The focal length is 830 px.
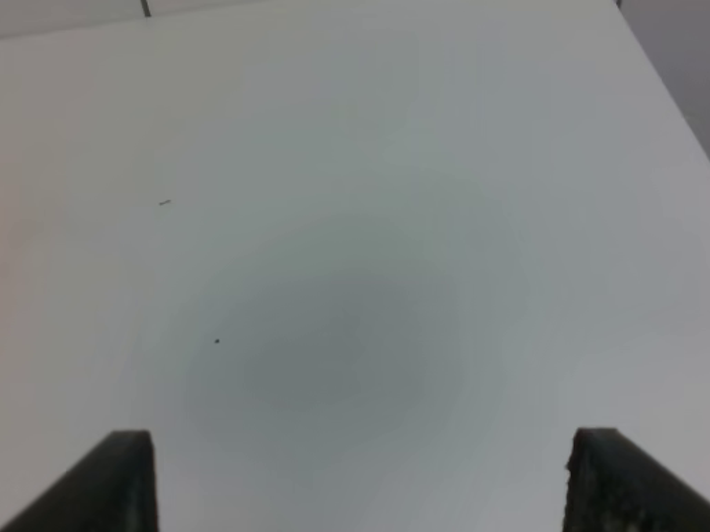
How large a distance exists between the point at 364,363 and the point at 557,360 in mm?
99

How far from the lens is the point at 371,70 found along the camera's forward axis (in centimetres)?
60.5

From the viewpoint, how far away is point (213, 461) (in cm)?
40.9

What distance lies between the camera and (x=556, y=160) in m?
0.527

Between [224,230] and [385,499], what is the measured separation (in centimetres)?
20.4

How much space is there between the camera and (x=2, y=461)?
10.3 centimetres

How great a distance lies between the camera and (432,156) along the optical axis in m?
0.540

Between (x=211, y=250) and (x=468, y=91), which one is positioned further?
(x=468, y=91)

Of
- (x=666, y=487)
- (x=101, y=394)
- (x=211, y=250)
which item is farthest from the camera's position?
(x=211, y=250)

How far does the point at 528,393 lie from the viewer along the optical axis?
0.420 metres

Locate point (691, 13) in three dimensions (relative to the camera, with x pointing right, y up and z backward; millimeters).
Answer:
(270, 203, -687)

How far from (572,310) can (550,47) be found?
0.237 meters

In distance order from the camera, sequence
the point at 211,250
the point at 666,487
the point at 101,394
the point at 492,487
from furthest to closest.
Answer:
the point at 211,250
the point at 101,394
the point at 492,487
the point at 666,487

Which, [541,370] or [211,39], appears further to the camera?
[211,39]

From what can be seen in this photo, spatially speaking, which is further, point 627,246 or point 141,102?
point 141,102

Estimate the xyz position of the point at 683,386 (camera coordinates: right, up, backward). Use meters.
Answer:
(0.160, -0.059, -0.415)

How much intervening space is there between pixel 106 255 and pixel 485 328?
23.4cm

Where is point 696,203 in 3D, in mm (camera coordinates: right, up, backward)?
(198, 36, -494)

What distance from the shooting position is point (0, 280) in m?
0.502

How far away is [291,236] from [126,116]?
179 mm

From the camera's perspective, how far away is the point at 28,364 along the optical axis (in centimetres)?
45.9

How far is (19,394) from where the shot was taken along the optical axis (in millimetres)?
446

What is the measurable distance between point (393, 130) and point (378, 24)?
125mm
